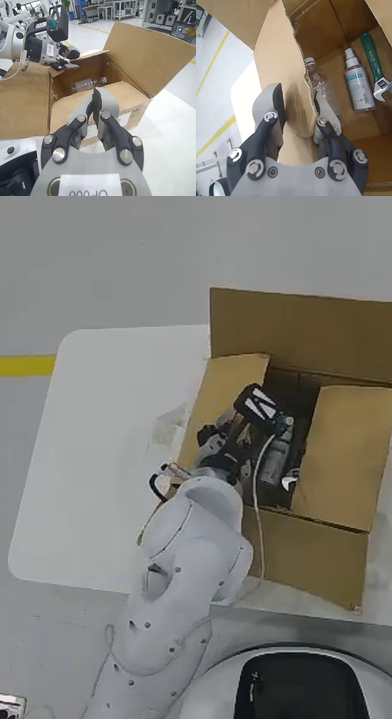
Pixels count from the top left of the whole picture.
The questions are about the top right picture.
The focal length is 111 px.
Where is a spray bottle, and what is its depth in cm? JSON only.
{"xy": [358, 84], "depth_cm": 21.9}
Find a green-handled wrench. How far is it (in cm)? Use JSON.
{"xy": [375, 65], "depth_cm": 21.8}
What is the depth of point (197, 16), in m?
2.212
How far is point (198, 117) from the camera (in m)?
2.700
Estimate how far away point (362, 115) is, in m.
0.247
